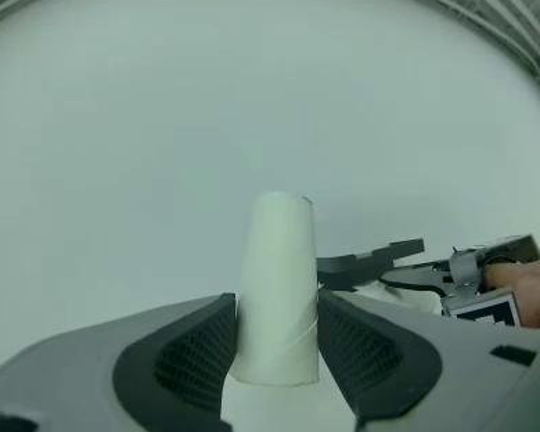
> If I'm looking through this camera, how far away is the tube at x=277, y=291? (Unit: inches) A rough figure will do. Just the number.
4
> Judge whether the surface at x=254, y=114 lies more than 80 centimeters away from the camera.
No.
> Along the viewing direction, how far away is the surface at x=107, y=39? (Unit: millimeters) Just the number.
400
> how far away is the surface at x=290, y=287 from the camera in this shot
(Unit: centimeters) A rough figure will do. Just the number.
11
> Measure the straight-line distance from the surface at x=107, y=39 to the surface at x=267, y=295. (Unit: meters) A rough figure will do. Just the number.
0.81
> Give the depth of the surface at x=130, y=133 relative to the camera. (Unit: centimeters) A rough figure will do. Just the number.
36
